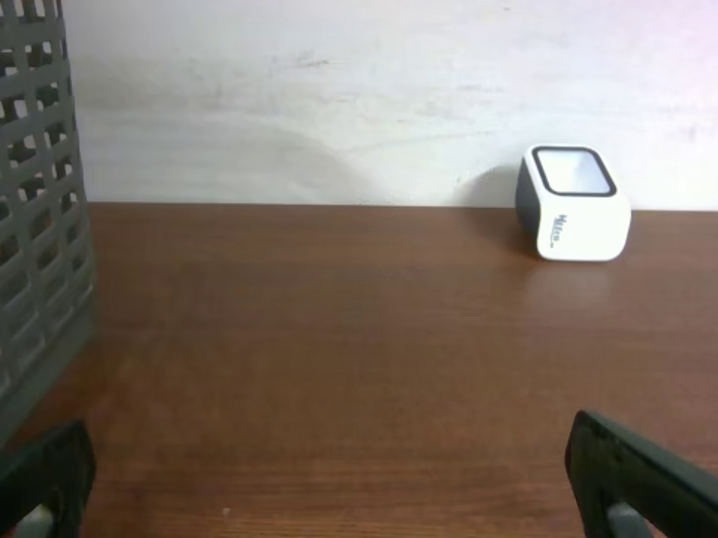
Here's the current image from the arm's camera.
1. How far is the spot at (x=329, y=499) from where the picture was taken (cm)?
27.1cm
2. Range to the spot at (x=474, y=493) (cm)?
28.0cm
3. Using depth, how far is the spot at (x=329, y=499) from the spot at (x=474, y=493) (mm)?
83mm
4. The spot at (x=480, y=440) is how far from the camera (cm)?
31.3cm
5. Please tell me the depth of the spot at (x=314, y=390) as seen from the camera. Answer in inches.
13.6in
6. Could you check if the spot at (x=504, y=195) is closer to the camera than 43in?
yes
